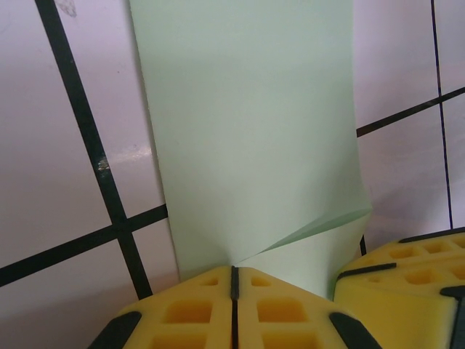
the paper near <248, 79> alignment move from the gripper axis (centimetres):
right 0.4 and up 5.8
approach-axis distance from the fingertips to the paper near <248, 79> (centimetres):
3.3
